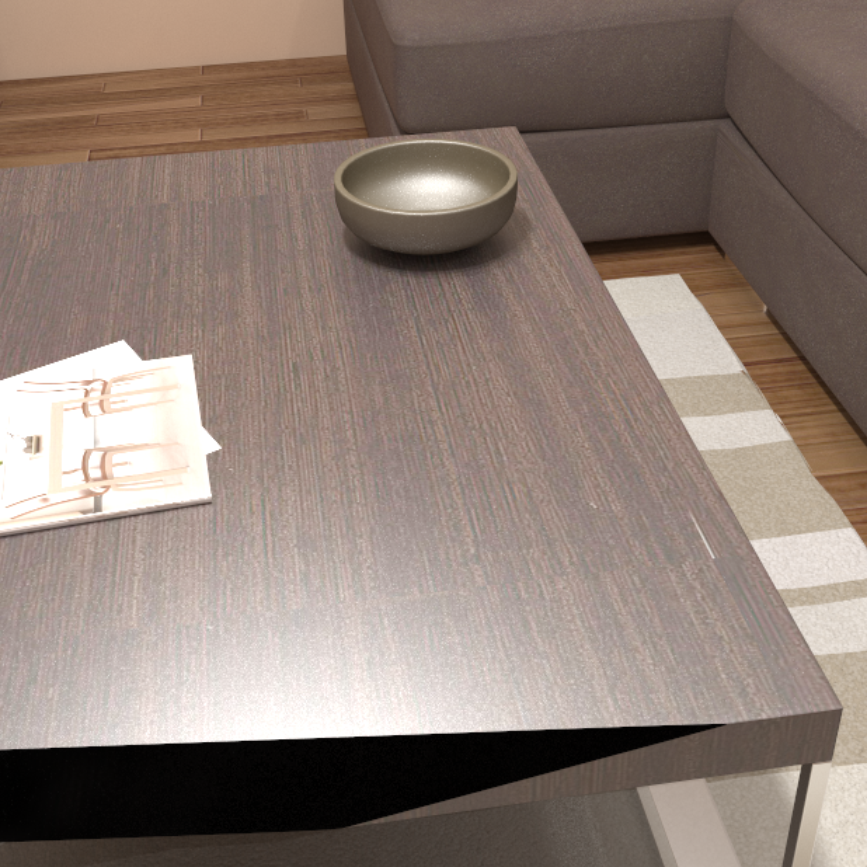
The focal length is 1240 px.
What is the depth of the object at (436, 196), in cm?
150.4
